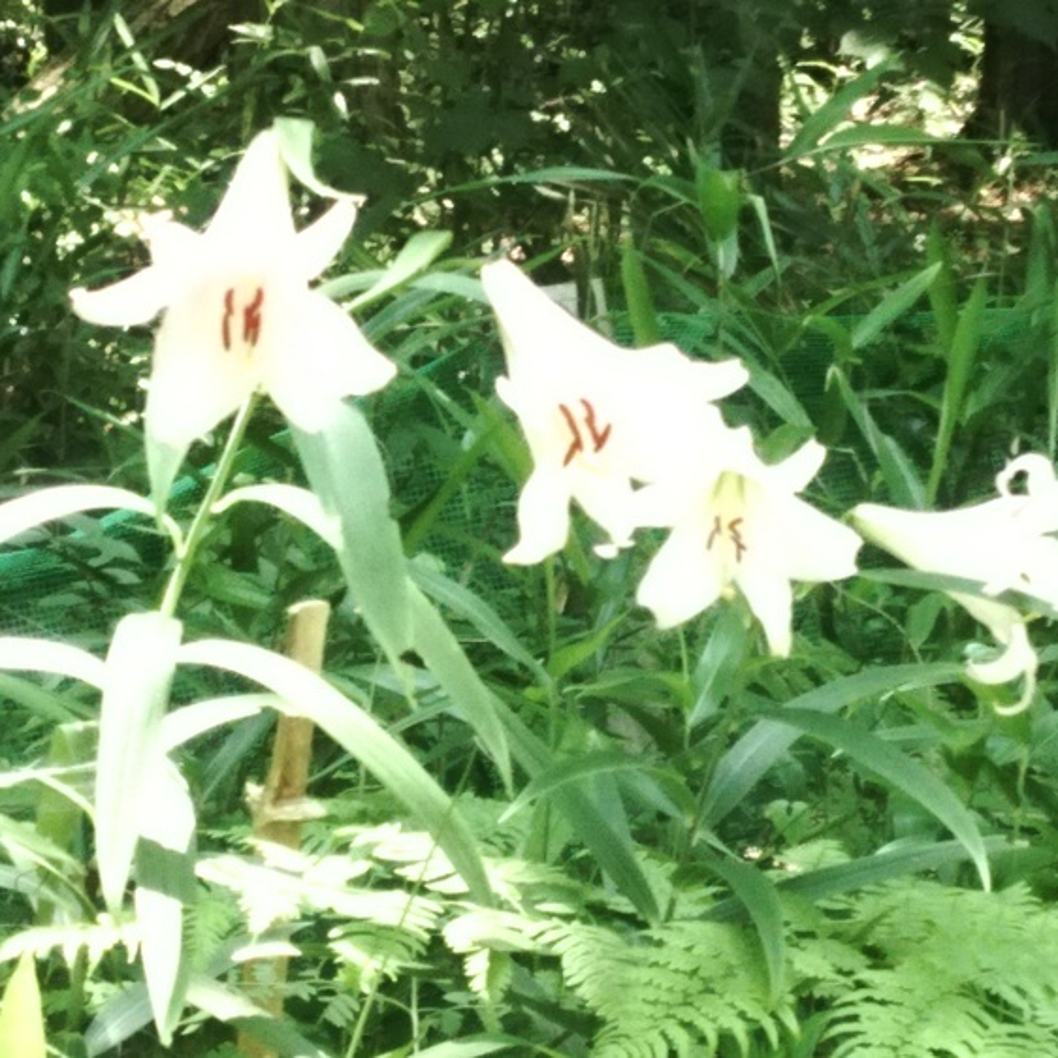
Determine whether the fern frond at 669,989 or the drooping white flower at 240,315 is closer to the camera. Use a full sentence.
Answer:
Of the fern frond at 669,989 and the drooping white flower at 240,315, nearest the camera position is the drooping white flower.
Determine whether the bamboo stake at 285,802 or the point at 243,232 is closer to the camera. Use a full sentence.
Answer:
Of the bamboo stake at 285,802 and the point at 243,232, nearest the camera position is the point at 243,232.
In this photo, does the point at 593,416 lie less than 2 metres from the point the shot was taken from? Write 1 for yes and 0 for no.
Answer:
1
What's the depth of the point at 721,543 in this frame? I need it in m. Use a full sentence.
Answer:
The camera sees the point at 721,543 at a depth of 1.531 metres.
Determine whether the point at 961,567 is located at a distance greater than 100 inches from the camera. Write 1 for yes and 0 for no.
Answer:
0
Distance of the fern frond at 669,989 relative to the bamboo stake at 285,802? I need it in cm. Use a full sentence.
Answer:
The fern frond at 669,989 lies at a distance from the bamboo stake at 285,802 of about 25.1 centimetres.
